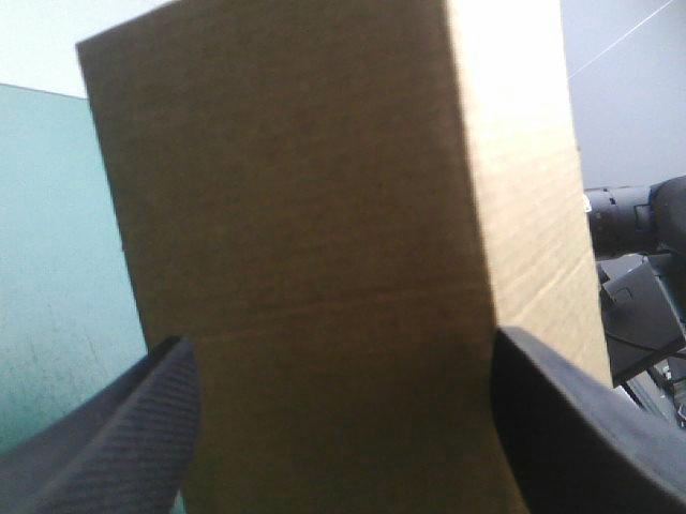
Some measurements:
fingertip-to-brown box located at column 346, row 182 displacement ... Right by 0 cm / up by 4 cm / forward by 2 cm
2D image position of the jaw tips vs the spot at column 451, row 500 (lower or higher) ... Higher
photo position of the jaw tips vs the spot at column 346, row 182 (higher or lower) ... Lower
